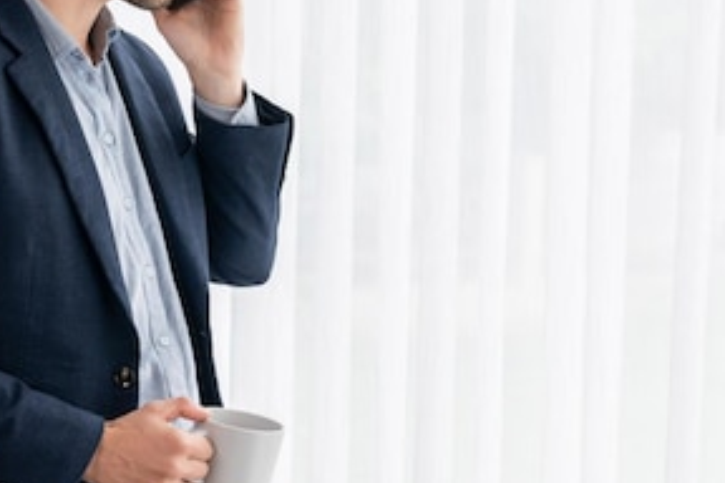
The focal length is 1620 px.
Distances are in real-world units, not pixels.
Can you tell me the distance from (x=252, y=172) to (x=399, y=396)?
612 mm

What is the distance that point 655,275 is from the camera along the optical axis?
6.28ft

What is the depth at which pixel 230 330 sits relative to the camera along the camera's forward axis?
2.72m

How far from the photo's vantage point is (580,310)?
2027mm

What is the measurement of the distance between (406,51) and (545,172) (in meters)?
0.35

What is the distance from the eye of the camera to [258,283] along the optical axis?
191 centimetres

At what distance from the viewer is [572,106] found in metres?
2.02

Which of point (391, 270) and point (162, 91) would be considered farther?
point (391, 270)

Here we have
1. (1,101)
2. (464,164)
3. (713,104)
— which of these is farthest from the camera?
(464,164)

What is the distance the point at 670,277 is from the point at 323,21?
78 cm

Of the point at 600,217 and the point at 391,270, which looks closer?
the point at 600,217

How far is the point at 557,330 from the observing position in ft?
6.65

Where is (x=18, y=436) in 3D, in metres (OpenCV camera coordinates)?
(-0.31, 0.18, 1.46)

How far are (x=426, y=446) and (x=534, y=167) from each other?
0.43 metres

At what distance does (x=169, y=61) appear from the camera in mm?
2858

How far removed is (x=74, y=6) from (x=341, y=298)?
2.85 feet

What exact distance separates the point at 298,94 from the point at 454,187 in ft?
1.28

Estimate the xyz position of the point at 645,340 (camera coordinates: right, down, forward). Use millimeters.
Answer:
(330, 116, 1931)

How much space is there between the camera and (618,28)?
6.38 feet

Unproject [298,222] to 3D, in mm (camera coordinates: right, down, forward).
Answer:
(-99, -29, 2500)

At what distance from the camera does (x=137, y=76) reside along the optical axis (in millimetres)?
1817

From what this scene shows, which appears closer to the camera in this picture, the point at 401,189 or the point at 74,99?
the point at 74,99

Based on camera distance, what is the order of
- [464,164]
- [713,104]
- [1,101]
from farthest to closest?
[464,164] > [713,104] > [1,101]
